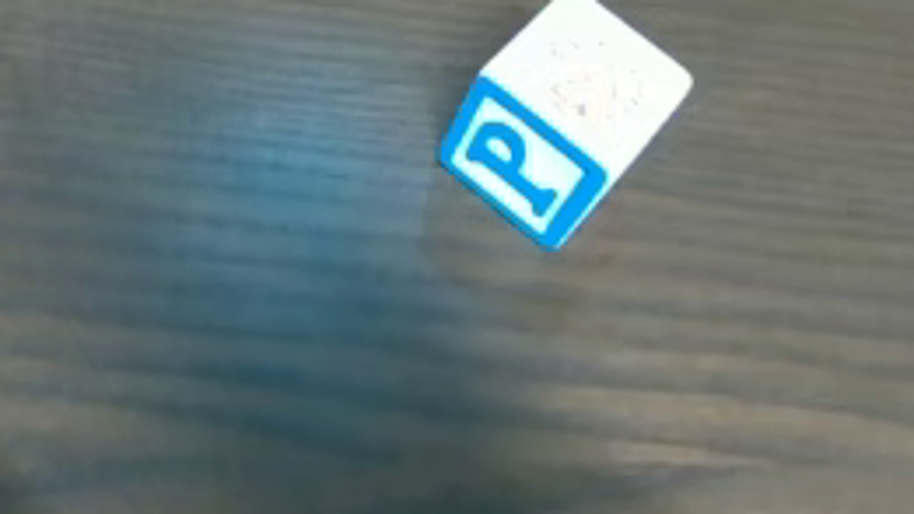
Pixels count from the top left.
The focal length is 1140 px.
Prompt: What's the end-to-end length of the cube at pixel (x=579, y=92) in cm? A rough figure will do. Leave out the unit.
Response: 4

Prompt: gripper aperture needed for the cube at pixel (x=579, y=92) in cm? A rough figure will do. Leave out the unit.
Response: 3

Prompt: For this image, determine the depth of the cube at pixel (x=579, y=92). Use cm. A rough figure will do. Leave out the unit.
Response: 20

